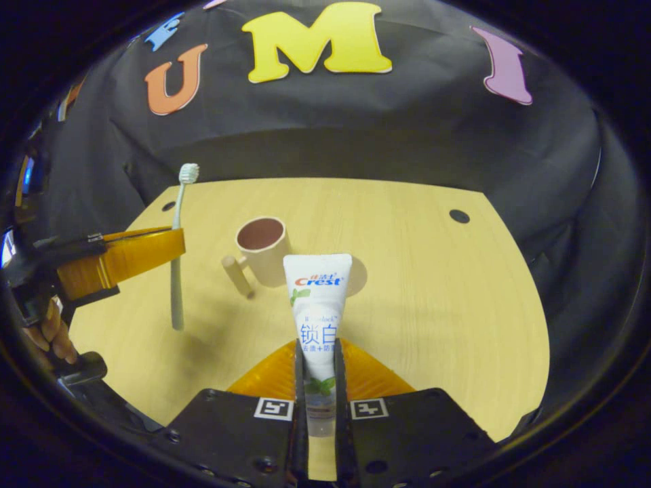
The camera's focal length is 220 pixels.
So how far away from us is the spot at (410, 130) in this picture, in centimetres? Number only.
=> 42.6
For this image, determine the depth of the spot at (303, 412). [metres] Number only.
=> 0.060
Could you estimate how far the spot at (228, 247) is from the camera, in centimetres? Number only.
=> 40.0
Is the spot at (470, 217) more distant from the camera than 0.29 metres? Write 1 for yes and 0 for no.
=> 1
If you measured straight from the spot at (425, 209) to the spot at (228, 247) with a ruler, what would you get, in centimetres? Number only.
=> 43.2
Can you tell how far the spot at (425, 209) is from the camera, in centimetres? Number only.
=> 44.8
